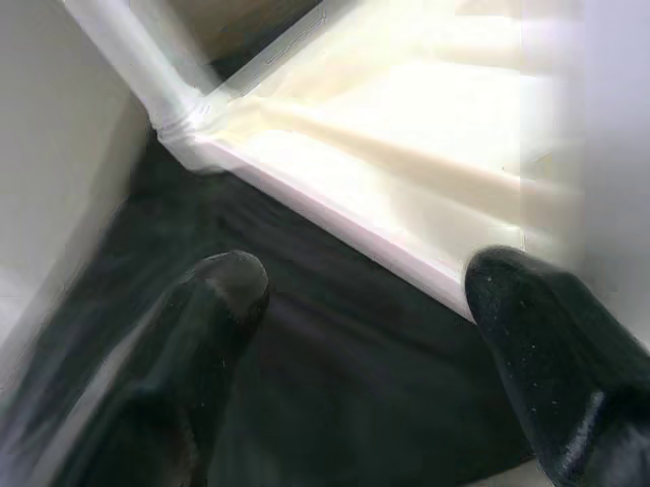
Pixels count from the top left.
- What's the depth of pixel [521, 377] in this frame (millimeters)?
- ~72 millimeters.
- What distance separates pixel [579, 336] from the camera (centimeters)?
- ~6.3 centimeters.
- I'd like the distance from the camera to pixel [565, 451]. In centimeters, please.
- ~6.3 centimeters.
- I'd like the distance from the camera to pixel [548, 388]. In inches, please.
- ~2.6 inches.
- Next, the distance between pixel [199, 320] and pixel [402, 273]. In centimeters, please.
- ~17.7 centimeters.
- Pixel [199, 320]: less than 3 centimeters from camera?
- Nope.
